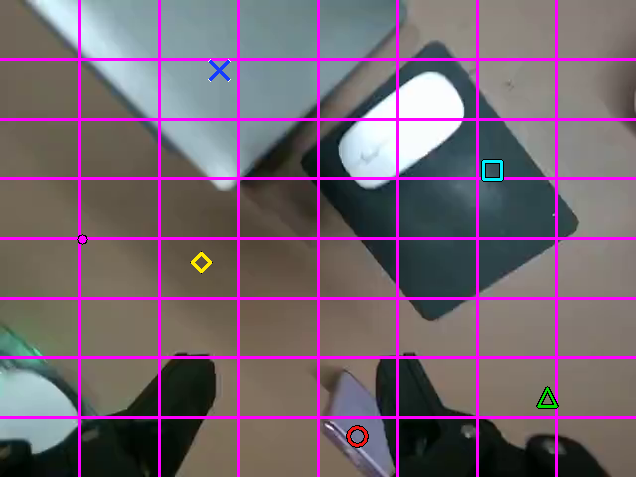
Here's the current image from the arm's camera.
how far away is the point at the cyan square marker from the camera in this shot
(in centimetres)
33.9 cm.
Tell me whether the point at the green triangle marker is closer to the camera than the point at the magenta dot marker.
Yes.
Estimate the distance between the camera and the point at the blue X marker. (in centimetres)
29.8 cm.
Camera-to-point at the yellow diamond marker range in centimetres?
42.2 cm.
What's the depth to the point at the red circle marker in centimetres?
34.2 cm.
